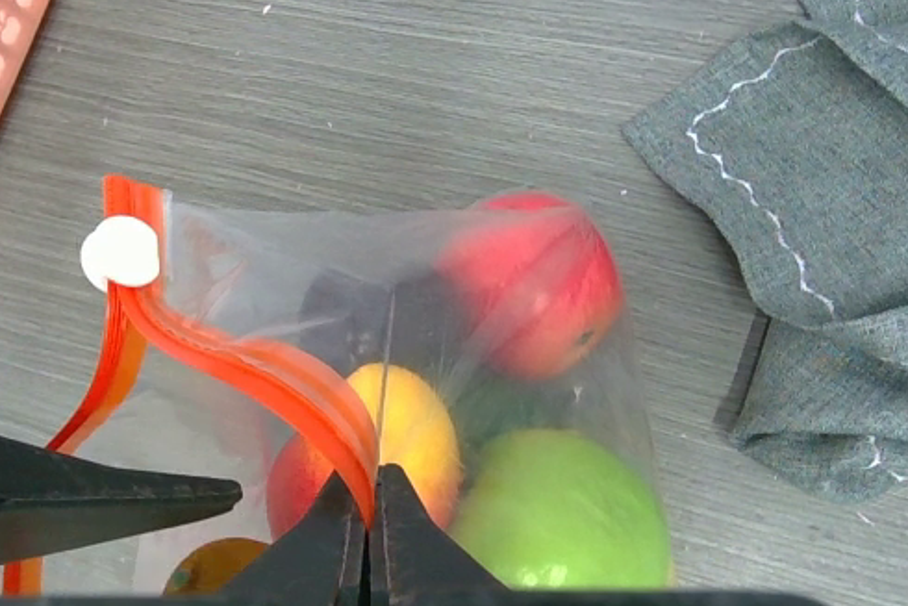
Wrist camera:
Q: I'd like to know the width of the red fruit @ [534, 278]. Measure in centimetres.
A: Approx. 7.2 centimetres.
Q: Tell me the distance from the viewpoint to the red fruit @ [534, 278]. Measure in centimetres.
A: Approx. 34.1 centimetres.
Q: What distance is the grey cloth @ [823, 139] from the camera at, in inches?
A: Approx. 12.5 inches.
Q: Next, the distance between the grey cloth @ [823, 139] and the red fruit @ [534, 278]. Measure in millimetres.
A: Approx. 138 millimetres.
